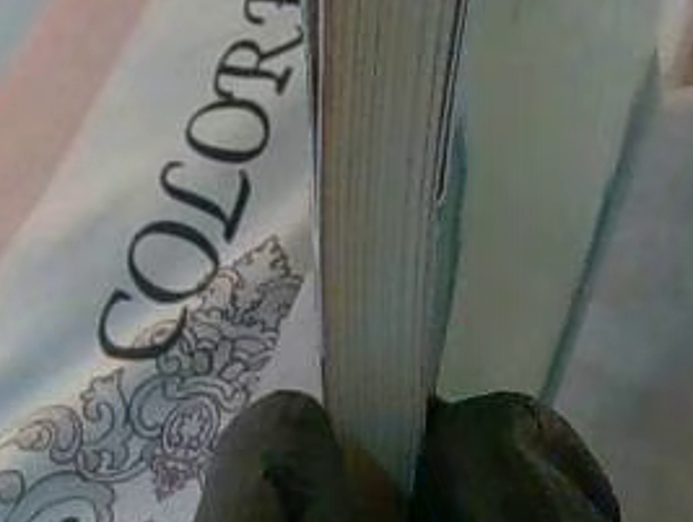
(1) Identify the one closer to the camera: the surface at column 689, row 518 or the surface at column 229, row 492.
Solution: the surface at column 229, row 492
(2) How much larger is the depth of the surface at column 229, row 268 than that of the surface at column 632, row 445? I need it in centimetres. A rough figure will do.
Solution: 24 centimetres
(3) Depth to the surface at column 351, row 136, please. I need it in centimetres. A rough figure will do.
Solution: 7 centimetres
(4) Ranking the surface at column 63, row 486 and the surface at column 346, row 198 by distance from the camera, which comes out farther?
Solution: the surface at column 63, row 486
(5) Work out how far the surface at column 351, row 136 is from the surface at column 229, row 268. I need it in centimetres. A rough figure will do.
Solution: 53 centimetres
